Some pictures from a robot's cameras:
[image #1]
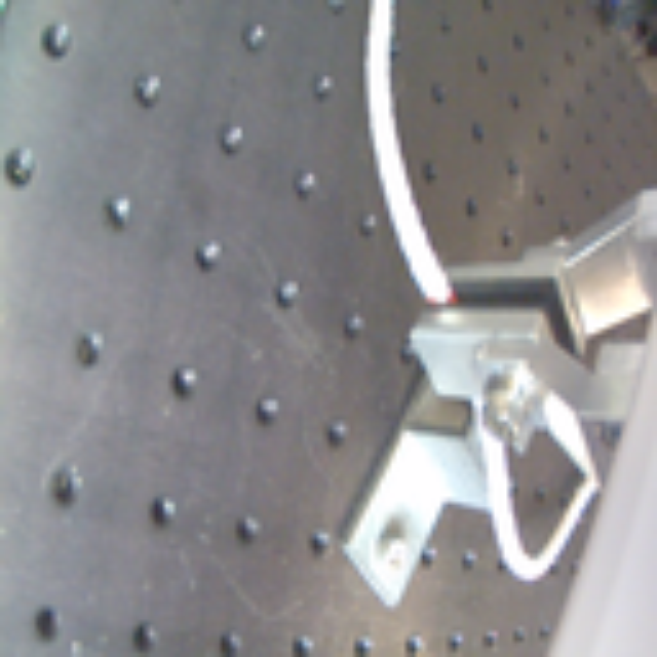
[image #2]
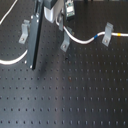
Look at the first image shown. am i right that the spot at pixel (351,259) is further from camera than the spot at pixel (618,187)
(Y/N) N
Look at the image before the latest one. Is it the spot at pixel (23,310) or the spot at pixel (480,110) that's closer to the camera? The spot at pixel (23,310)
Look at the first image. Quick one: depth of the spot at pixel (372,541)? About 0.157 m
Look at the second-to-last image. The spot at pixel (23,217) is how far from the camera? About 0.103 m
